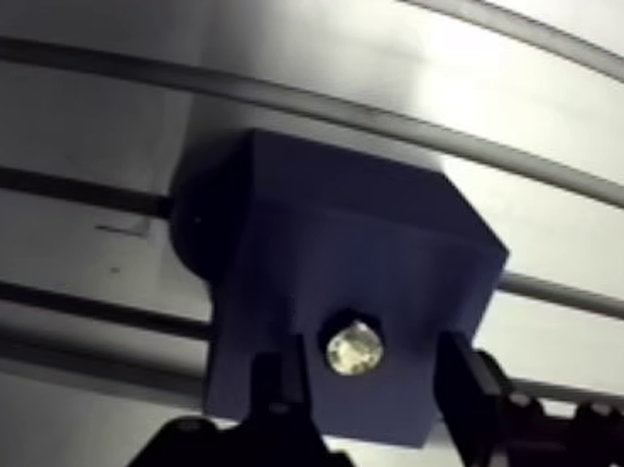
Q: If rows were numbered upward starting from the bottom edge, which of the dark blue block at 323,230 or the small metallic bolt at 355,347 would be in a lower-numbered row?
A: The small metallic bolt.
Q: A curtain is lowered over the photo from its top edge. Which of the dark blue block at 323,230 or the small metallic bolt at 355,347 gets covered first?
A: The dark blue block.
